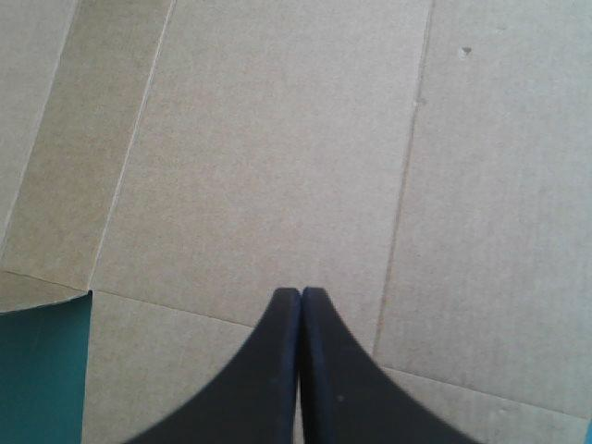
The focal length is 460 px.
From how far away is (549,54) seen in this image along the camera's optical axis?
0.264m

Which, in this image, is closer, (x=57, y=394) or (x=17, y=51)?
(x=57, y=394)

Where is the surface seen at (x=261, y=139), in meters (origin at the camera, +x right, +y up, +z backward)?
(-0.022, 0.041, -0.304)

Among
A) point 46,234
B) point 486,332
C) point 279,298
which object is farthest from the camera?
point 46,234

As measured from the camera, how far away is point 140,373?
27.6 centimetres

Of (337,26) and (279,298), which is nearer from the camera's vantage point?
(279,298)

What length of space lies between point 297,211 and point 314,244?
0.024m

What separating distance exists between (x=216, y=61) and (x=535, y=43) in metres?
0.208

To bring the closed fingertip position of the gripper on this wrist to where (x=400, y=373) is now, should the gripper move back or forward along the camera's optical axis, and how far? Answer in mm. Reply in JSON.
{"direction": "forward", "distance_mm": 113}

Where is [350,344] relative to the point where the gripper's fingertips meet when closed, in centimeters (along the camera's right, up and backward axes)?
(0.9, 0.4, 3.2)

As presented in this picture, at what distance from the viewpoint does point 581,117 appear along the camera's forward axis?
0.249 m

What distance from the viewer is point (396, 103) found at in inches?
11.14

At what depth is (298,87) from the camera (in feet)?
1.009

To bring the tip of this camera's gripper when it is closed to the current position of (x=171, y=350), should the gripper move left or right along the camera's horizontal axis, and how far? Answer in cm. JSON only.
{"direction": "left", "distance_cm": 7.5}

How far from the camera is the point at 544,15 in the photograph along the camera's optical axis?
0.272m

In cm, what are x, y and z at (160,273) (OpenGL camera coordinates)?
(-8.6, -4.7, -29.4)

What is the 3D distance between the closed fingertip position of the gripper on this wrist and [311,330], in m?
0.028

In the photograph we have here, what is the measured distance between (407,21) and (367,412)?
280 millimetres

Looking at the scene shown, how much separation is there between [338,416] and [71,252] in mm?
301

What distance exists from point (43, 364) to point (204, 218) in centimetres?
14.0

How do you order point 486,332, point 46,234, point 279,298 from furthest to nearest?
point 46,234, point 486,332, point 279,298

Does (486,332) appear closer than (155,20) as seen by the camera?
Yes

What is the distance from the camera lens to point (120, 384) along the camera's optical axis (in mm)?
278

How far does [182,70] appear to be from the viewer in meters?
0.342

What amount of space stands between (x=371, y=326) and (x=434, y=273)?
0.146ft

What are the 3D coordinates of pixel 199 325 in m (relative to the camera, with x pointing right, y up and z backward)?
(-0.057, -0.075, -0.275)

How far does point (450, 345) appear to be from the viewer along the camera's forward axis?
0.764ft
